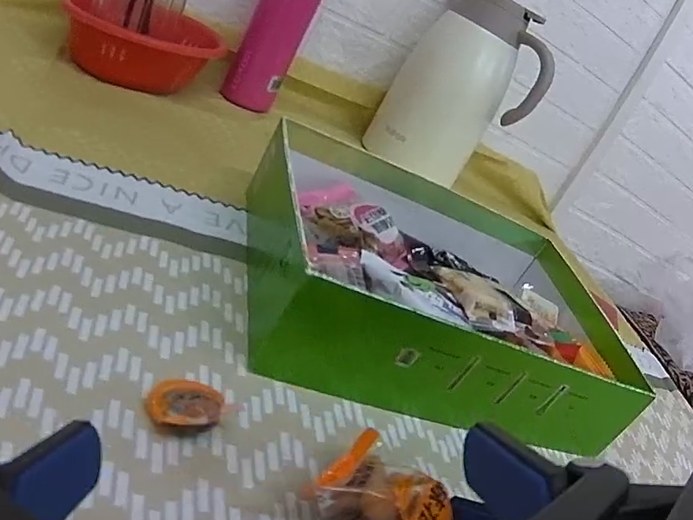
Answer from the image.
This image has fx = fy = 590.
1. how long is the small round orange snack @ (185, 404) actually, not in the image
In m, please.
I'd put the small round orange snack @ (185, 404) at 0.036 m.
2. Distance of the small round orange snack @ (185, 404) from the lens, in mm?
About 252 mm.
